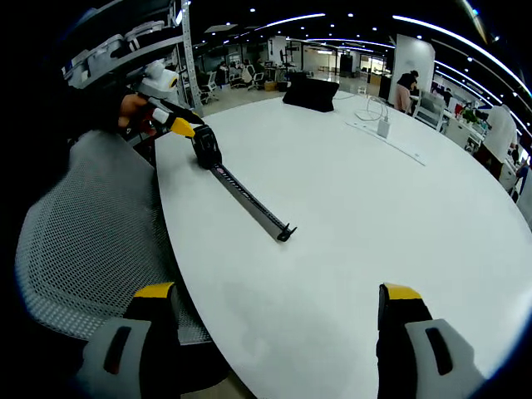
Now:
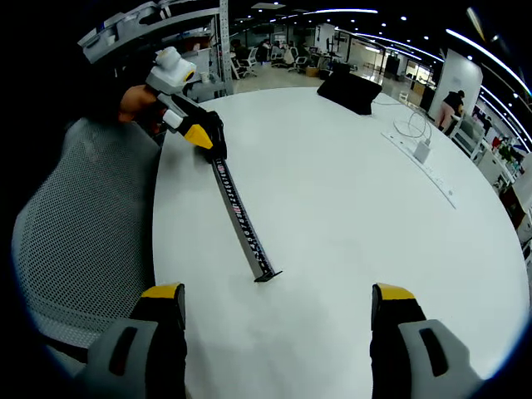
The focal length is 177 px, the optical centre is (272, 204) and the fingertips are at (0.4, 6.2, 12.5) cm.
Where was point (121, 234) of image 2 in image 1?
[131, 235]
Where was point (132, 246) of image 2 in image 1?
[143, 245]
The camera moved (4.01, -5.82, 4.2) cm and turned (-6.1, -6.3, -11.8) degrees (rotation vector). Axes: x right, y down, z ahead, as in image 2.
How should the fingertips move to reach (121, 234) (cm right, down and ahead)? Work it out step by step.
Match in image 1: (131, 235)
Lens distortion: too large to triangulate
Depth ≈ 18.4 cm
Right of the camera ≈ -21.9 cm
Down from the camera ≈ 4.4 cm
Offset = (right, down, depth) − fingertips = (-21.9, 4.4, 18.4) − (0.4, 6.2, 12.5) = (-22.3, -1.8, 5.9) cm
If I closed now, would that point be between the fingertips? no
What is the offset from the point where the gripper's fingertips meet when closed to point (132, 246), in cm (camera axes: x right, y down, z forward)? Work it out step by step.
Match in image 1: (143, 245)
Lens distortion: too large to triangulate
Depth ≈ 19.6 cm
Right of the camera ≈ -20.8 cm
Down from the camera ≈ 6.2 cm
Offset = (right, down, depth) − fingertips = (-20.8, 6.2, 19.6) − (0.4, 6.2, 12.5) = (-21.2, 0.0, 7.1) cm
If I closed now, would that point be between the fingertips? no
